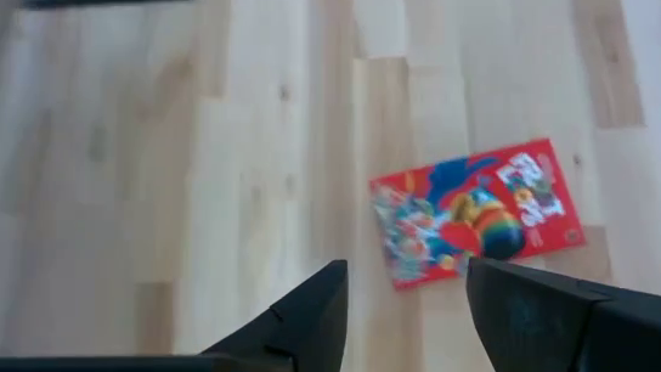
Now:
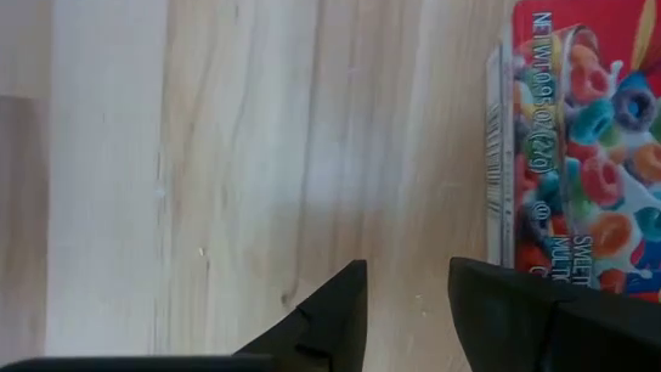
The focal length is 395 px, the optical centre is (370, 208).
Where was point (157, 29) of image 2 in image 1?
[233, 246]
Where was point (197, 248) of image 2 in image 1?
hidden
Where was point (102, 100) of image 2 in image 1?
[204, 282]
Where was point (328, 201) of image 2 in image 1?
hidden
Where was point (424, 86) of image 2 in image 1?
[362, 258]
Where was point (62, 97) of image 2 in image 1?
[183, 283]
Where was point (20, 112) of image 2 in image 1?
[159, 294]
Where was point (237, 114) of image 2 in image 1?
[275, 281]
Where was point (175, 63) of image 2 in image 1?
[243, 260]
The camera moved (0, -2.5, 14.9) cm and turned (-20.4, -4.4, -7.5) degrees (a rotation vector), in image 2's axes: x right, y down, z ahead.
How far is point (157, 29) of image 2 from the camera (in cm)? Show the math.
In image 1: (233, 246)
Lens distortion: small
Corrected for the turn = (233, 246) rotated by (20.4, 4.4, 7.5) degrees = (267, 87)
Shift in x = 267 - 157 = 110 px
Pixels from centre = 267 - 370 = -103 px
Depth = (focal length * move right - pixels from centre * move ahead) / shift = (395 * 0 - (-103) * 14.9) / 110 = (0 - (-1534.7)) / 110 = 1534.7 / 110 = 14.0 cm
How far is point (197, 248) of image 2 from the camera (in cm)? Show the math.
In image 1: hidden, so can't triangulate
Depth by eye ~ 14.1 cm
